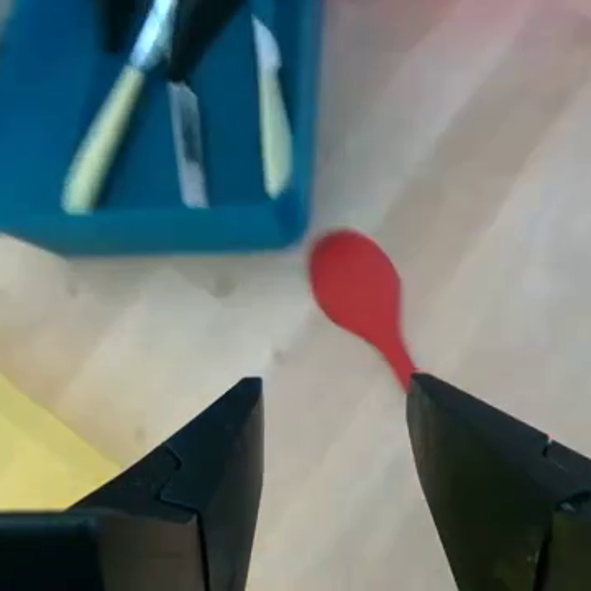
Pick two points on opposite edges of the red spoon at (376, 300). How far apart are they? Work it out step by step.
Real size ≈ 3.7 cm
Opposite edges: (347, 330), (399, 278)
Size in the image = sqrt((399 - 347)^2 + (330 - 278)^2) = 74 px
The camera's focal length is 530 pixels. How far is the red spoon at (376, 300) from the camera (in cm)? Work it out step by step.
Distance from the camera = focal length * real size / size in the image = 530 * 3.7 / 74 = 26.5 cm
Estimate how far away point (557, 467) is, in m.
0.066
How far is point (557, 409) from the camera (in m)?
0.228
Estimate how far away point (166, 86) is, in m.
0.348
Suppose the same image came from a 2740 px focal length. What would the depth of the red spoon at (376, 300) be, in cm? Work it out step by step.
Distance from the camera = focal length * real size / size in the image = 2740 * 3.7 / 74 = 137.0 cm
